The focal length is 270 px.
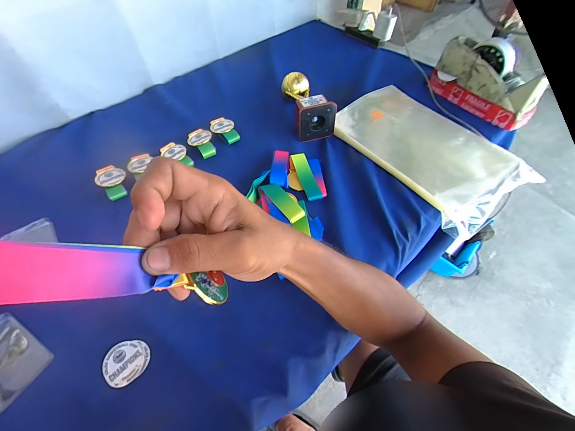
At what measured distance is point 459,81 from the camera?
550mm

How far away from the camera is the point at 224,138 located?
53.0 cm

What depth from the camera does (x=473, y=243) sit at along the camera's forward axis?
1.15 metres

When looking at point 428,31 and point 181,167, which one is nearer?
point 181,167

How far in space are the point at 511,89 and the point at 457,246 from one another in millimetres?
818

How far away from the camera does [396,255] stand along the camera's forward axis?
1.289 feet

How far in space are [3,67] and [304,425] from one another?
1053 mm

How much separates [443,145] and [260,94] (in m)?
0.39

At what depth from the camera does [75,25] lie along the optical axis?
1.650 ft

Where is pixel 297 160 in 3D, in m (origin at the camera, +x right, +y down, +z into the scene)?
(0.018, -0.098, 0.478)

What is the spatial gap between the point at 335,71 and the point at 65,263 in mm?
678

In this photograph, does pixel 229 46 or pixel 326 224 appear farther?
pixel 229 46

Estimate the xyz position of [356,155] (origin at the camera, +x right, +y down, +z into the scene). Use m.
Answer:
(0.130, -0.113, 0.502)

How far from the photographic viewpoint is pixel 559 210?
1.22 meters

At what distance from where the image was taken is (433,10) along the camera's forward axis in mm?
1693

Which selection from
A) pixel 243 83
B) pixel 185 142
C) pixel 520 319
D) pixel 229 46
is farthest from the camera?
pixel 520 319

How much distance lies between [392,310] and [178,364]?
25.4 centimetres

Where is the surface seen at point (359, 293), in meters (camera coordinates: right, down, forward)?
(0.075, 0.082, 0.276)

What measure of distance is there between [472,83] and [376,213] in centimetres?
35.7

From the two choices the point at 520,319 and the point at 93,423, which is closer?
the point at 93,423

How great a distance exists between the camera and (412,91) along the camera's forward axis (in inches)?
25.27

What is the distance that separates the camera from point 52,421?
286mm

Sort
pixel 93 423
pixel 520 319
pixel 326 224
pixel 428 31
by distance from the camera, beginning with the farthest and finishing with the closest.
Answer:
1. pixel 428 31
2. pixel 520 319
3. pixel 326 224
4. pixel 93 423
